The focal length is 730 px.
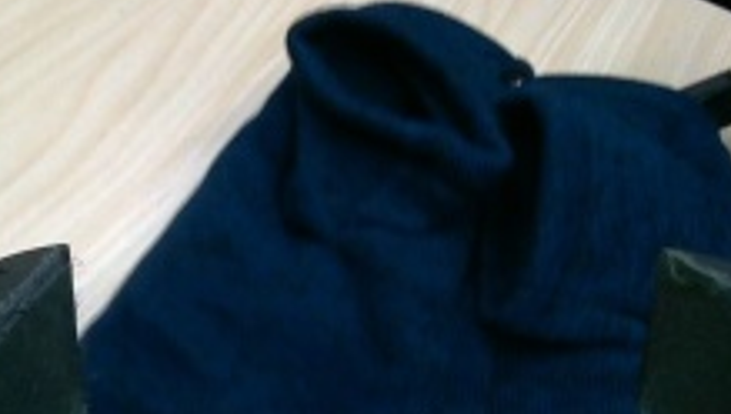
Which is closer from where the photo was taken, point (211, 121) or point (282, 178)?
point (282, 178)

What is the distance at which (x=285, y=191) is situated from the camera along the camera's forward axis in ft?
0.839

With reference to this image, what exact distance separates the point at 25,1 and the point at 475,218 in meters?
0.222

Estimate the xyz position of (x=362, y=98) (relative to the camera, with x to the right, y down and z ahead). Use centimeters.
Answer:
(-0.2, -3.9, 26.6)

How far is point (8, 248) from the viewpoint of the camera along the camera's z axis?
236mm

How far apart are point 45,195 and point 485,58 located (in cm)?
17.2

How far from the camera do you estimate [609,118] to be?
0.264m

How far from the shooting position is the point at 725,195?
269 millimetres

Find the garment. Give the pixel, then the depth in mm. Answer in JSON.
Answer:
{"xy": [425, 275], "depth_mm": 242}

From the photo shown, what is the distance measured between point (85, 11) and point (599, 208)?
232 millimetres

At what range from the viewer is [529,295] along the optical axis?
0.765 feet

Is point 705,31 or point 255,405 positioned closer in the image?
point 255,405

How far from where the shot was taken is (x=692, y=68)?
373 mm

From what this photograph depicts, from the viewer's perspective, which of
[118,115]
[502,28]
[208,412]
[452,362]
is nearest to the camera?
[208,412]

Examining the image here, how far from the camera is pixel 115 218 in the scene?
0.252 metres

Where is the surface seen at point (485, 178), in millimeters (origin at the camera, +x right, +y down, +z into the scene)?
(40, -9, 251)

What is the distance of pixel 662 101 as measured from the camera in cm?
29.1

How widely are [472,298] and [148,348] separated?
10.6 centimetres
